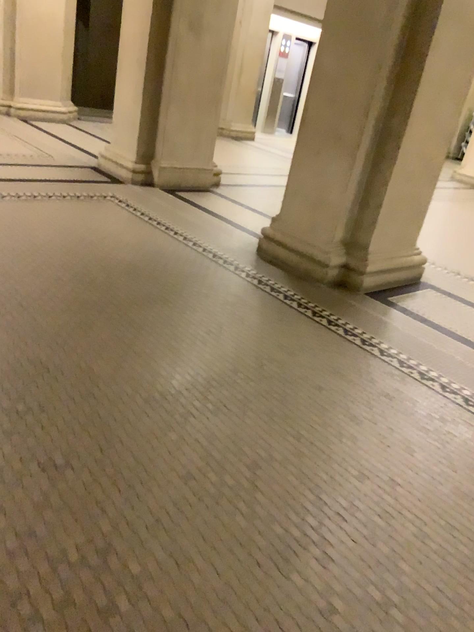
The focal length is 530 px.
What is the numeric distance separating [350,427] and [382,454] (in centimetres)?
18

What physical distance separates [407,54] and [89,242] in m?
2.39

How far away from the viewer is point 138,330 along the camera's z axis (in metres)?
2.58

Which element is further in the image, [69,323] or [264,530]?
[69,323]

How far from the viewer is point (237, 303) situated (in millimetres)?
3137

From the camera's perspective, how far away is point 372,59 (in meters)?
3.28

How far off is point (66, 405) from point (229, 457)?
64 cm

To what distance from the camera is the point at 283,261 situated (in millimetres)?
3910

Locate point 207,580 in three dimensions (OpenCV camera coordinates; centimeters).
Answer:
(-8, 72, 140)

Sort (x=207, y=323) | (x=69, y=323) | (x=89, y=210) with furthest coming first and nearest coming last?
(x=89, y=210) > (x=207, y=323) > (x=69, y=323)

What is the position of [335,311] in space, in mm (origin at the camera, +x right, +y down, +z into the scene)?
(627, 12, 3312)

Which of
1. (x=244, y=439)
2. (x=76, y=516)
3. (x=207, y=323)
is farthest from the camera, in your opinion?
(x=207, y=323)

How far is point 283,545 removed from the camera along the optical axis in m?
1.56

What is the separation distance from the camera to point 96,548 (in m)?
1.43

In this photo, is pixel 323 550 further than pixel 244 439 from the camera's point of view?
No

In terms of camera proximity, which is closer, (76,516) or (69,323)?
(76,516)

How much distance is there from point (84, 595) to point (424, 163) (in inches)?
136

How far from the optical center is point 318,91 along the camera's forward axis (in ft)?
11.7

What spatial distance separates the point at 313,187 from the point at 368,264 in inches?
26.4

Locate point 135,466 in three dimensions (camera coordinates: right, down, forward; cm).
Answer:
(-33, 52, 174)

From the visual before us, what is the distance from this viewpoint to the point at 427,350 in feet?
9.94

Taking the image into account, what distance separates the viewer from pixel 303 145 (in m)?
3.73

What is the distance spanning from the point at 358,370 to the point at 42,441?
156cm
